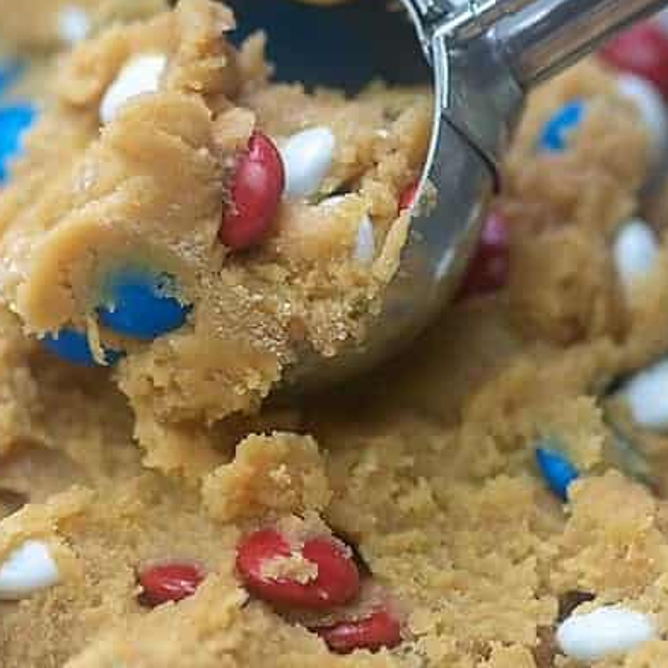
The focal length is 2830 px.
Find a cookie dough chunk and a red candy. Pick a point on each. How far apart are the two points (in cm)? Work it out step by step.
Cookie dough chunk: at (176, 229), depth ≈ 30.1 cm
Red candy: at (286, 586), depth ≈ 29.9 cm
Gap across the image ≈ 3.9 cm
Depth gap = 30.1 - 29.9 = 0.2 cm
Distance = sqrt(gap across the image^2 + depth gap^2) = sqrt(3.9^2 + 0.2^2) = 3.9 cm
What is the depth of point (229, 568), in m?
0.301
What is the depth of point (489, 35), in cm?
31.1
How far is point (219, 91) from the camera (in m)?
0.312
